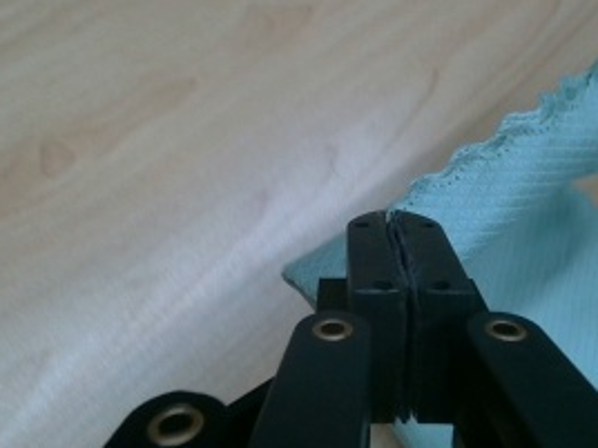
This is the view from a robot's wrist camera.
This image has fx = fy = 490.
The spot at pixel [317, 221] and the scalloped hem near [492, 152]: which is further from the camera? spot at pixel [317, 221]
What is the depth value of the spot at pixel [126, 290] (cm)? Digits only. 15.8
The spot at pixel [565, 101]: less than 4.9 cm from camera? Nope.
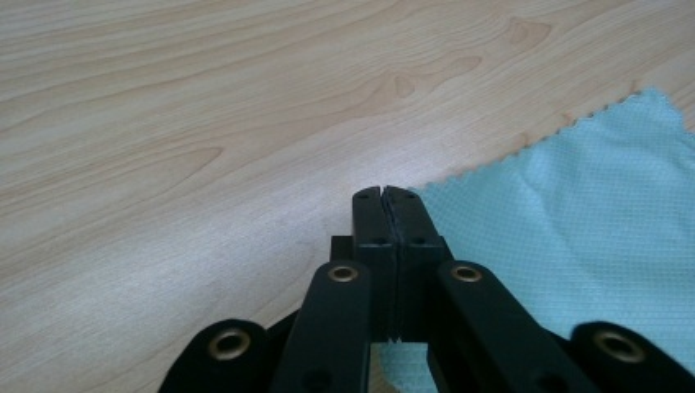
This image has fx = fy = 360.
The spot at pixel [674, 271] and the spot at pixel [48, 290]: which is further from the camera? spot at pixel [674, 271]
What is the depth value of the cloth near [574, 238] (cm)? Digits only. 17.5
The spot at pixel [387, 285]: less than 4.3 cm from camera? Nope.
